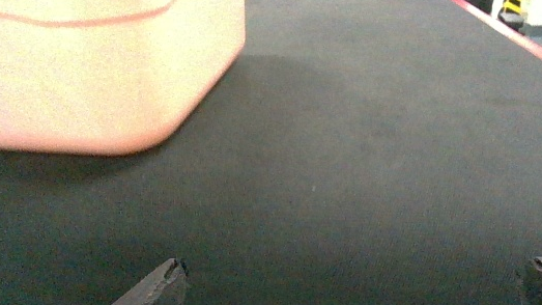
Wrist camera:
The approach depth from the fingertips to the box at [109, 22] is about 17.2 cm.
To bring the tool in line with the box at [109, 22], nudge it left.
